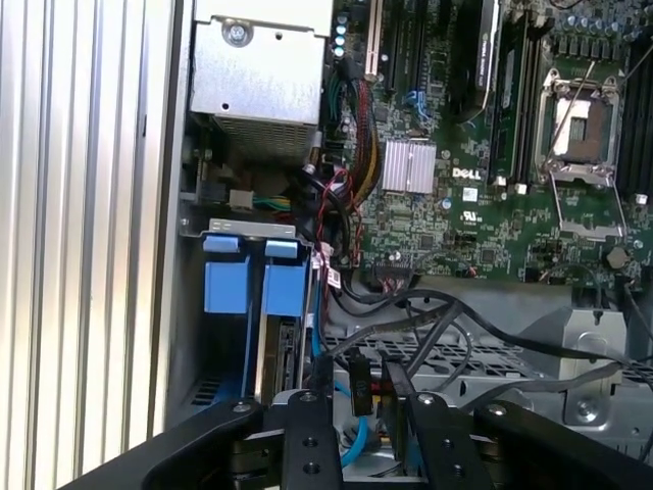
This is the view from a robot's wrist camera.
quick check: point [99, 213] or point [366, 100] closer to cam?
point [366, 100]
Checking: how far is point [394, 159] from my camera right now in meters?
0.342
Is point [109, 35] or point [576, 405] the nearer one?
point [576, 405]
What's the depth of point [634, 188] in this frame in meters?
0.369
